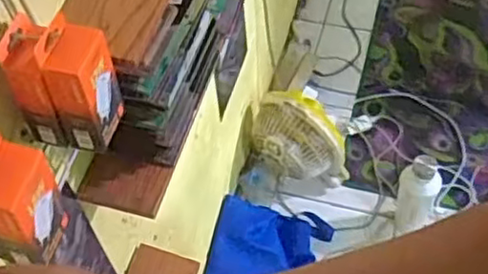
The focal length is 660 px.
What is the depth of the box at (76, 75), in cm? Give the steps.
Opposite edges: (61, 15), (99, 151)
Actual size ~ 12.7 cm
Size in the image = sqrt((99 - 61)**2 + (151 - 15)**2) = 141 px
Distance from the camera = focal length * actual size / size in the image = 660 * 12.7 / 141 = 59.4 cm
